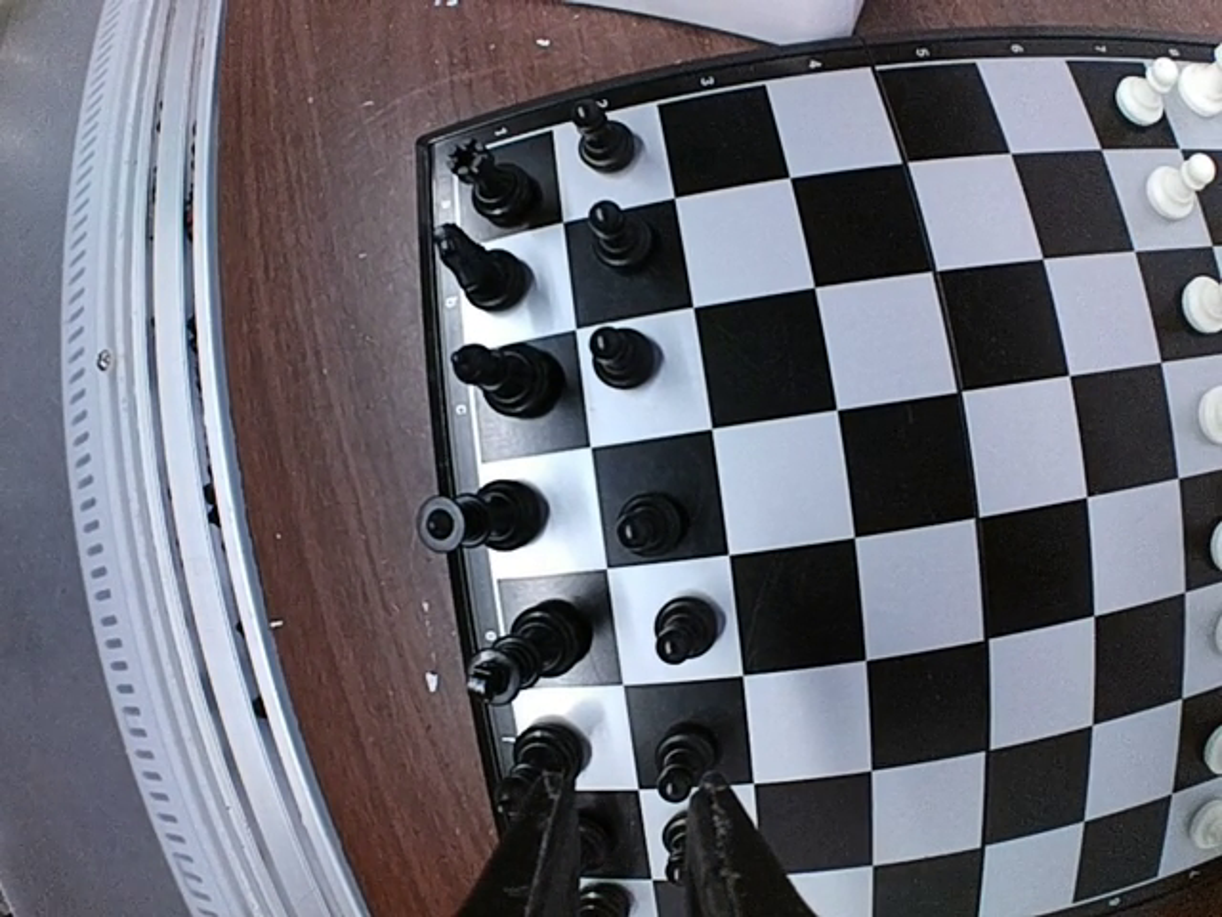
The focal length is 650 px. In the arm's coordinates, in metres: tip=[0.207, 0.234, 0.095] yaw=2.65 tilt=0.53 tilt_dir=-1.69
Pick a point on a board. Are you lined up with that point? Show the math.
Board: at (913, 411)
Going straight down, the gripper lands at: (686, 685)
Error right in the picture: about 0.058 m
Error up in the picture: about 0.067 m
Picture right, in the arm's axes = (cos(yaw), sin(yaw)) = (cos(2.65), sin(2.65)) = (-0.882, 0.472)
Picture up, in the arm's axes = (-sin(yaw), cos(yaw)) = (-0.472, -0.882)
Move = error right * picture right + error up * picture up = 0.058 * (-0.882, 0.472) + 0.067 * (-0.472, -0.882) = (-0.083, -0.032) m
New position = tip + move = (0.207, 0.234) + (-0.083, -0.032) = (0.124, 0.202) m
Distance to move = sqrt((-0.083)^2 + (-0.032)^2) = 0.089 m
Lined up (within 0.02 m)? 0.089 >= 0.02, so no
